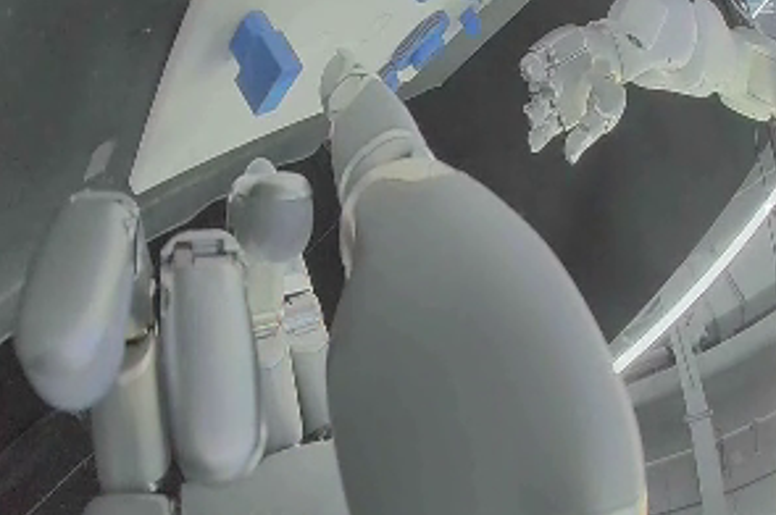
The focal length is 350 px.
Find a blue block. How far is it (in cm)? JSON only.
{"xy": [264, 56], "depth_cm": 10.6}
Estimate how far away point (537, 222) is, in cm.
105.6
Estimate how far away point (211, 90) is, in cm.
13.5
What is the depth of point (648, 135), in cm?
95.2
